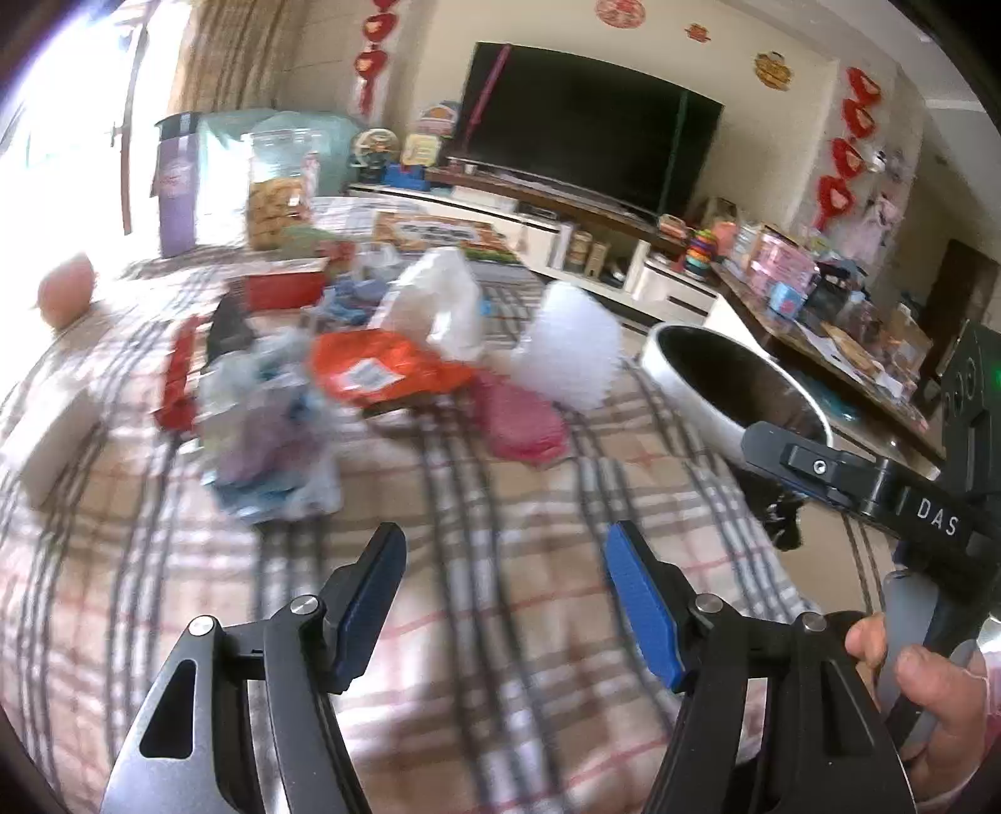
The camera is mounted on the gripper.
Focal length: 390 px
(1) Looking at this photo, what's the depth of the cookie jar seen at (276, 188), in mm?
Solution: 306 mm
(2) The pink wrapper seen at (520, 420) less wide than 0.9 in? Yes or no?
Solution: No
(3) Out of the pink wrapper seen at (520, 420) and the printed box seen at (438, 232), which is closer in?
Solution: The pink wrapper
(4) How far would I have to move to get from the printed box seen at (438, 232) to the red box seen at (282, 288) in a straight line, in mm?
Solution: 222 mm
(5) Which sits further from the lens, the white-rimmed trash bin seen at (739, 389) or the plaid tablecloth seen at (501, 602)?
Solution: The white-rimmed trash bin
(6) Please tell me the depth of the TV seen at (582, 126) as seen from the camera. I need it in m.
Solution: 1.275 m
